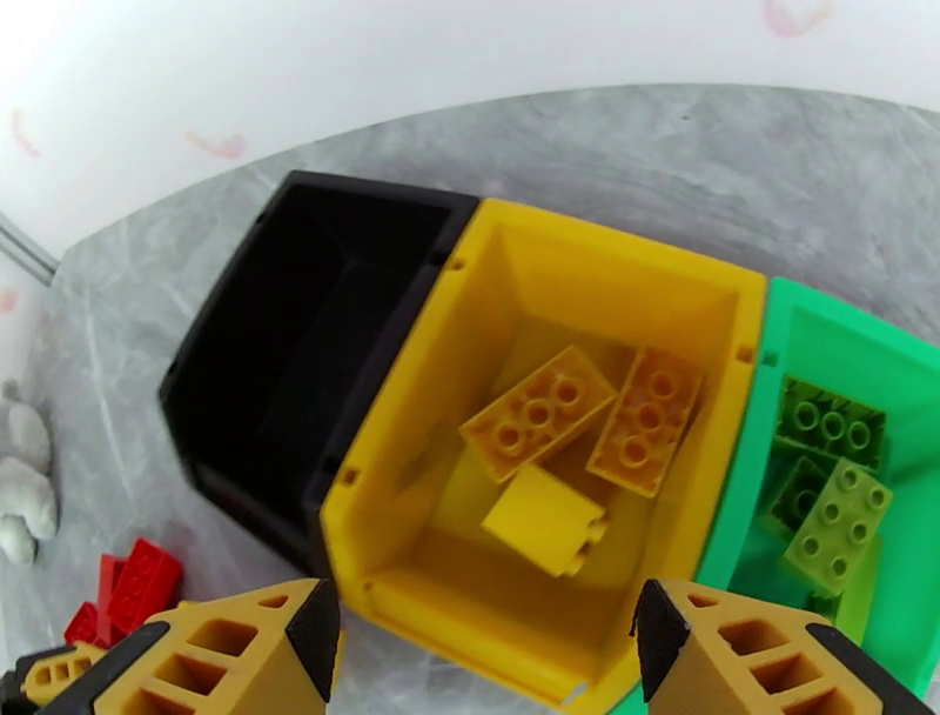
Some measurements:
Comparing the yellow bin at (x=534, y=281) with the black bin at (x=295, y=339), the object closer to the gripper's fingertips is the yellow bin.
As the camera sees it, getting the black bin at (x=295, y=339) to the adjoining green bin at (x=820, y=341) takes a move of 24.4 centimetres to the right, 0.5 centimetres down and 12.1 centimetres back.
